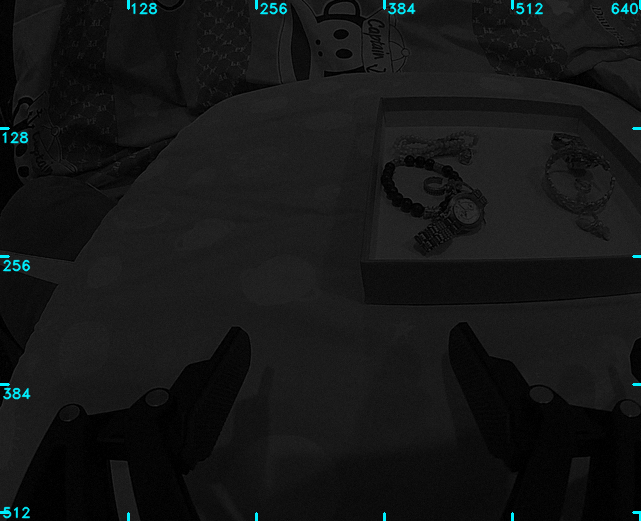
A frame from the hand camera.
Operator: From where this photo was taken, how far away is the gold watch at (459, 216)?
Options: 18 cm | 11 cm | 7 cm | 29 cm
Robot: 18 cm
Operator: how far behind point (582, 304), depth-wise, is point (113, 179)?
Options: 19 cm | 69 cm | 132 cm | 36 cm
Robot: 36 cm
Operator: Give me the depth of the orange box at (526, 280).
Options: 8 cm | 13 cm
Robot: 13 cm
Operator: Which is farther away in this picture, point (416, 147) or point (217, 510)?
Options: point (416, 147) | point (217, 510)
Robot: point (416, 147)
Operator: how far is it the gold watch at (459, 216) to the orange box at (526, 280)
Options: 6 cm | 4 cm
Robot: 6 cm
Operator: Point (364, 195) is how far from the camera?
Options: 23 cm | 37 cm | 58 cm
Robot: 23 cm
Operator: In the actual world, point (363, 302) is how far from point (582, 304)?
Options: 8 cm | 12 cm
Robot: 12 cm
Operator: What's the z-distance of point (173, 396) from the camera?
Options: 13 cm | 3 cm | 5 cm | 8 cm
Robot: 8 cm
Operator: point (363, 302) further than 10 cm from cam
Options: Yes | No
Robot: Yes
